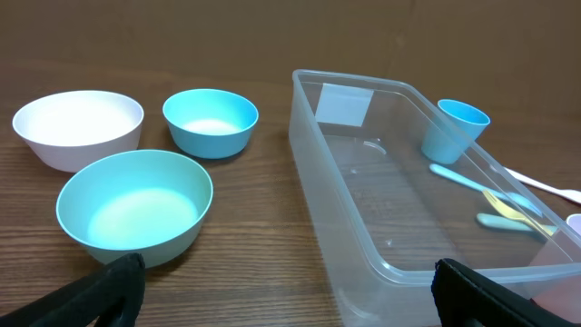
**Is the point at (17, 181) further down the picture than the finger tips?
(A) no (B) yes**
A

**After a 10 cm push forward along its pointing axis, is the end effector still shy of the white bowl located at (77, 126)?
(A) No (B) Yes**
B

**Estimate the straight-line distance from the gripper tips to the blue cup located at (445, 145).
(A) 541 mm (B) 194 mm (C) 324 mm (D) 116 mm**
C

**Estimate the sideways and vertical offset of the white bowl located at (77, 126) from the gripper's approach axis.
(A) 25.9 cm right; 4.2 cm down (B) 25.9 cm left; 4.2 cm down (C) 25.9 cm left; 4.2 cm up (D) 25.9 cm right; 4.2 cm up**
B

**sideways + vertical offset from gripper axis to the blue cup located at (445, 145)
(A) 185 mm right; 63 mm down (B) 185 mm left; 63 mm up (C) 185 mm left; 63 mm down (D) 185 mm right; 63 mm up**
A

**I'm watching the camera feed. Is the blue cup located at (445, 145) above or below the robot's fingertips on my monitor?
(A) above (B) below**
A

